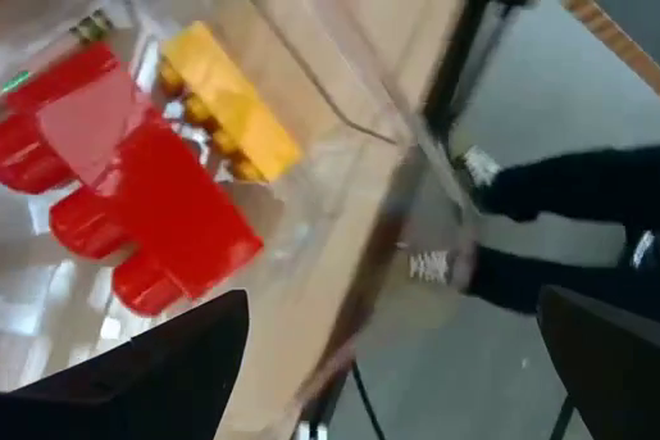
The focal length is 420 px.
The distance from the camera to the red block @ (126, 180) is 15 centimeters.
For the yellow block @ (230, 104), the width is 3 centimeters.
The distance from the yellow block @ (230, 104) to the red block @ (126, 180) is 5 centimeters.
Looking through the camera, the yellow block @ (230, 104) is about 17 centimeters away.
